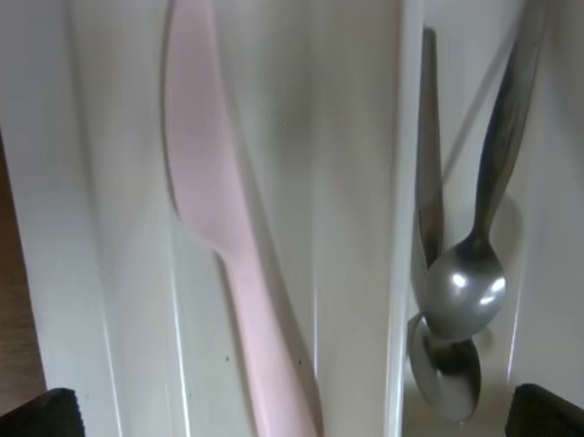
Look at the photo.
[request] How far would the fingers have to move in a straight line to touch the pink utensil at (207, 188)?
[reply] 8.7 cm
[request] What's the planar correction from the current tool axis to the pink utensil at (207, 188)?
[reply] 3.0 cm to the left and 2.3 cm up
